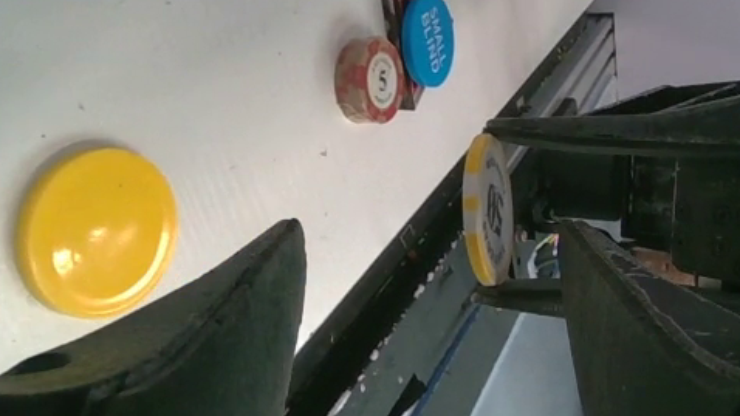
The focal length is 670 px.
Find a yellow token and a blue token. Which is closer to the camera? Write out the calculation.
Yellow token: pixel (99, 218), depth: about 19.2 cm
Blue token: pixel (428, 22), depth: about 34.7 cm
Comparison: 19.2 < 34.7
Closer to the camera: yellow token
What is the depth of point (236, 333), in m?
0.095
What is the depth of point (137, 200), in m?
0.204
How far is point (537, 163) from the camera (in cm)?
53.1
